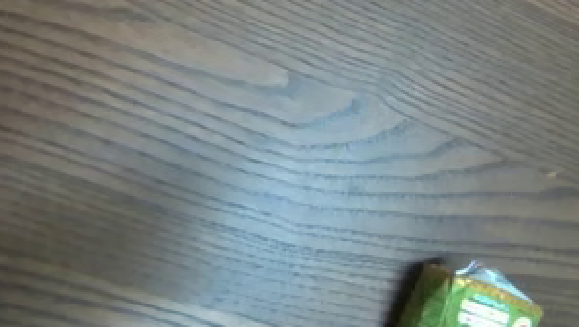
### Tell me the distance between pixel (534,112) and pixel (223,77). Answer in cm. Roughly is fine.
~18 centimetres

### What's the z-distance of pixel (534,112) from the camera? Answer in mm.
~359 millimetres

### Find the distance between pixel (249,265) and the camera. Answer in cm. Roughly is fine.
~31 centimetres

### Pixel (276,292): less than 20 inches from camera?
Yes

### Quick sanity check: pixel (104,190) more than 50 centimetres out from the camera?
No

